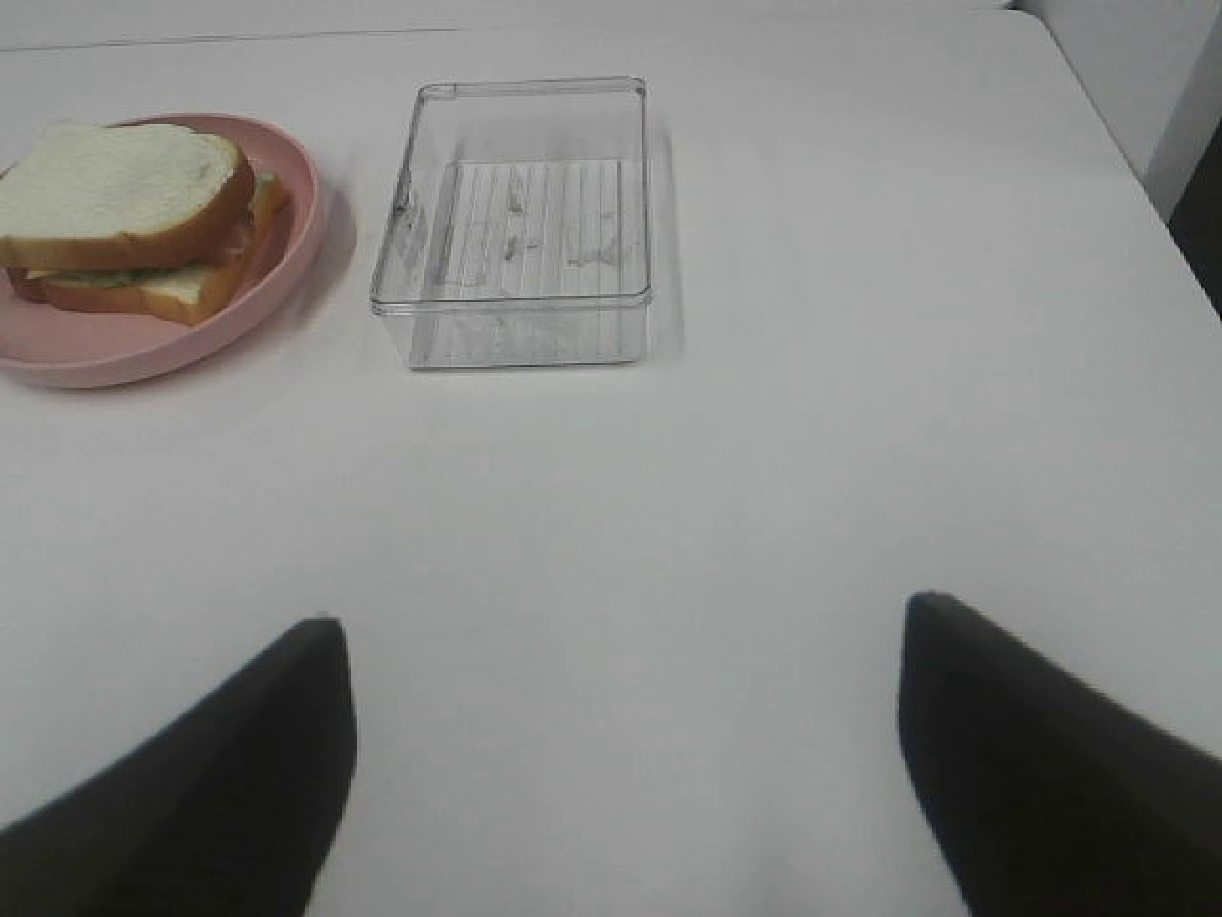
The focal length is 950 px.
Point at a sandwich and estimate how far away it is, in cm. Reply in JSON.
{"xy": [142, 218], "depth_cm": 47.7}
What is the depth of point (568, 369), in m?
0.48
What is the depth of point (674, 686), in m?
0.36
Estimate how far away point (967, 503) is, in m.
0.41
